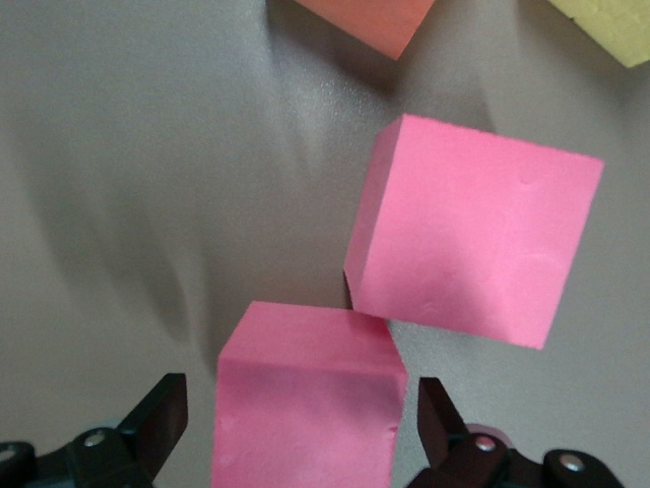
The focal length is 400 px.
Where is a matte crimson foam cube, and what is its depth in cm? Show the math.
Position in the image: (472, 216)
Edge pixels: (447, 327), (492, 134)
Size in pixels = sqrt((492 - 447)^2 + (327 - 134)^2) = 198 px
Physical size: about 5.8 cm
Depth = focal length * physical size / size in pixels = 400 * 5.8 / 198 = 11.7 cm
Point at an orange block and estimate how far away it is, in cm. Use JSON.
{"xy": [387, 24], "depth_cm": 13.5}
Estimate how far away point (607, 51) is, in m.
0.16
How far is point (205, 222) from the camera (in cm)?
17.2
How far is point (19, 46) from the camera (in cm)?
15.9
